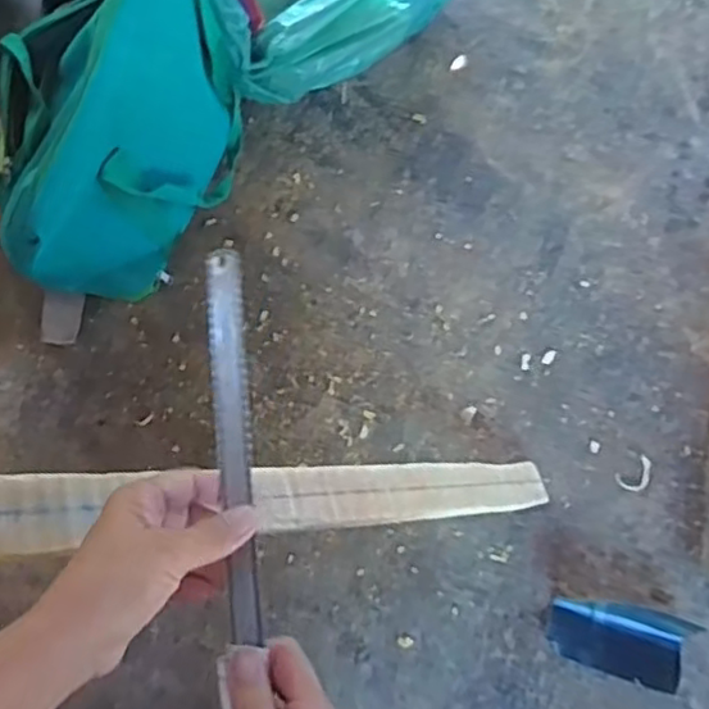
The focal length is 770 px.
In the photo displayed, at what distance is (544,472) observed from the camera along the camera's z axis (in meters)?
0.905

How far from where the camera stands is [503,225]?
0.981 meters

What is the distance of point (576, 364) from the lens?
94.4 centimetres

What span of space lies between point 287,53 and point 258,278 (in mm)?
276

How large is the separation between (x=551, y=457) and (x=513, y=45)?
0.546m

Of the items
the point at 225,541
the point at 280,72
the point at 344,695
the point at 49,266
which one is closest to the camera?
the point at 225,541

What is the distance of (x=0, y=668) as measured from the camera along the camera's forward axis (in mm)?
340

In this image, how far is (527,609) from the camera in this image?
86.1cm

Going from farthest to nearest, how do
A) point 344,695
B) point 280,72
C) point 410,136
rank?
1. point 410,136
2. point 280,72
3. point 344,695

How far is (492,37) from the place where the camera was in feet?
3.476

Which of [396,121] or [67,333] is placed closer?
[67,333]

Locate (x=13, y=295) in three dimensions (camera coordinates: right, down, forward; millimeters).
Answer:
(-405, -70, 859)

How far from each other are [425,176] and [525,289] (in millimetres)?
184

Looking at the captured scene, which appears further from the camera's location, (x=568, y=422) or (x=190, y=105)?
(x=568, y=422)

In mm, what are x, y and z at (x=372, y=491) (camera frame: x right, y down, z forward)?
(10, 116, 697)

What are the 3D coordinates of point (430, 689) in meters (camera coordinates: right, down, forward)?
(0.066, 0.326, 0.827)

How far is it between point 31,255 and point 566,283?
62.9cm

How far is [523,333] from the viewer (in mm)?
944

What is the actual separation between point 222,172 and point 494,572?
0.537 metres

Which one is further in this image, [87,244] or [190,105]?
[190,105]

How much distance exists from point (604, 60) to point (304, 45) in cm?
42.0

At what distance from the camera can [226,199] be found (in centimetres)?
92.9

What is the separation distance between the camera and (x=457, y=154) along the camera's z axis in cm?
100.5
